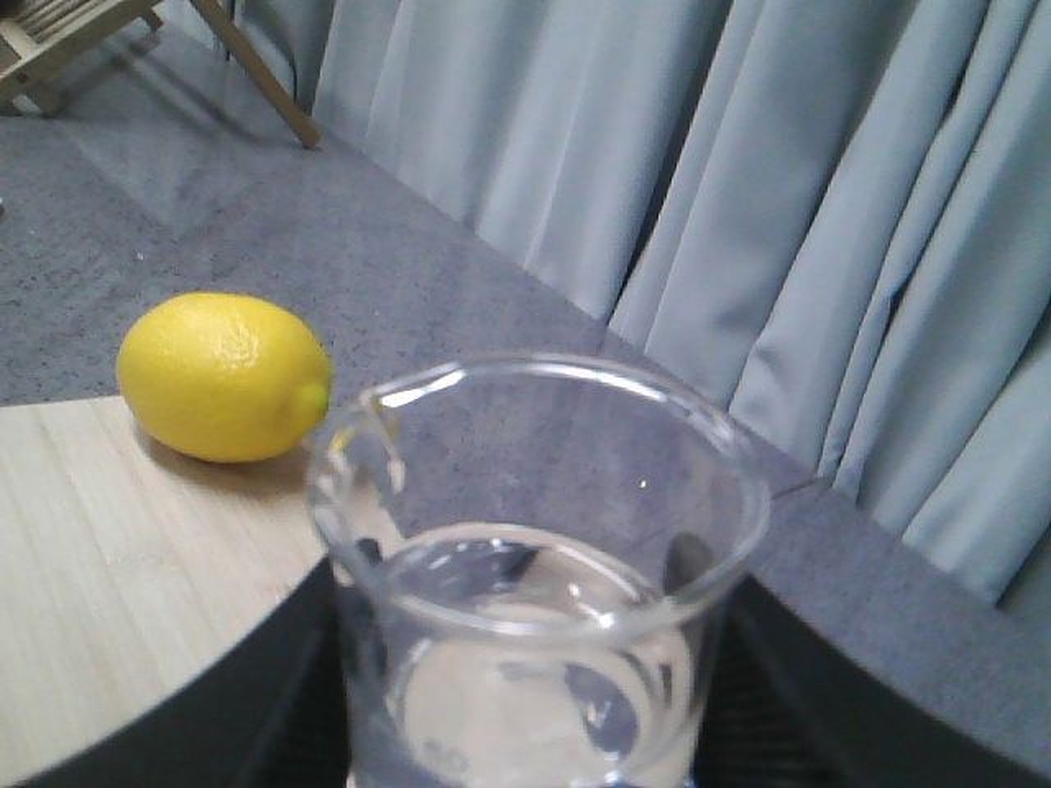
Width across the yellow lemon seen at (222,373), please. 7.8 centimetres
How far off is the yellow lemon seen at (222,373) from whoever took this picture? 29.2 centimetres
